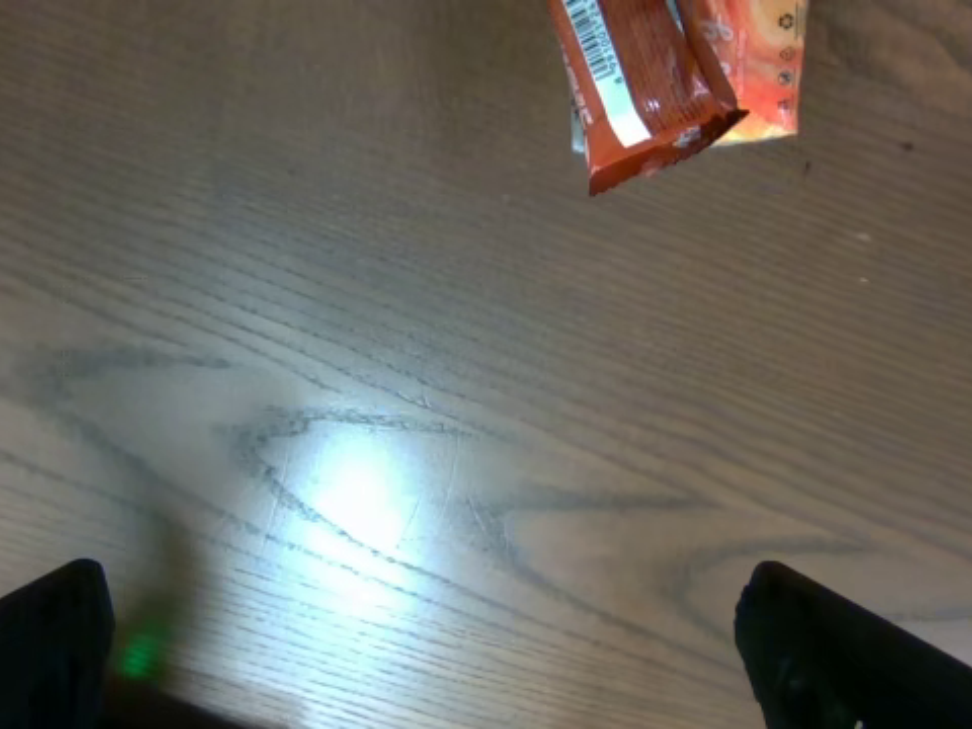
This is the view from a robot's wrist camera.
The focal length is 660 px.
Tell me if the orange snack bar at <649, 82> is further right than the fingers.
Yes

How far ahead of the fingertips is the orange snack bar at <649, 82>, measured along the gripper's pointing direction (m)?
In the pointing direction, the distance still to close between the jaws and the orange snack bar at <649, 82> is 0.139 metres.

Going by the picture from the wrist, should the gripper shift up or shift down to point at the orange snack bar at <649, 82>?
Aiming the end effector at the orange snack bar at <649, 82> requires, in the camera image, a move up.

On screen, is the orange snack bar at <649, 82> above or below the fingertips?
In the image, the orange snack bar at <649, 82> is above the fingertips.

